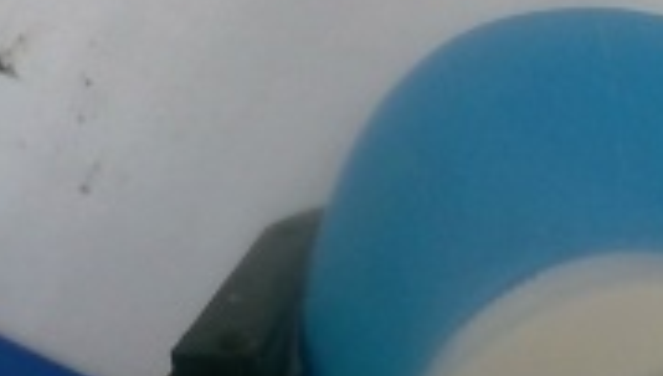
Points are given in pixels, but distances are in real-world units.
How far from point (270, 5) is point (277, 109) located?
31mm

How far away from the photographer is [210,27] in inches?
9.87

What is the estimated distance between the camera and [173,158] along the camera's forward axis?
0.255 meters

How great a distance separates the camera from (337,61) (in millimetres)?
245

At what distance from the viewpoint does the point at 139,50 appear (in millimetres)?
255

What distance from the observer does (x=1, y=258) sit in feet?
0.872

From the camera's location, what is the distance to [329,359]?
8.4 centimetres

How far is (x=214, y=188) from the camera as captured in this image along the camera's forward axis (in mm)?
254

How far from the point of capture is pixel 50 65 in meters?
0.259

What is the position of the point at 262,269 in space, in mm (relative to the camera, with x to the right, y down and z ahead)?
(-7, 9, 96)

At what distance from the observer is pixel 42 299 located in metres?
0.265

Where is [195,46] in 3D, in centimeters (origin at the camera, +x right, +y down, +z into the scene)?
(-3.8, -4.2, 25.2)

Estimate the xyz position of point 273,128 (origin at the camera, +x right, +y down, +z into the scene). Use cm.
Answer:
(-1.6, -1.8, 25.0)
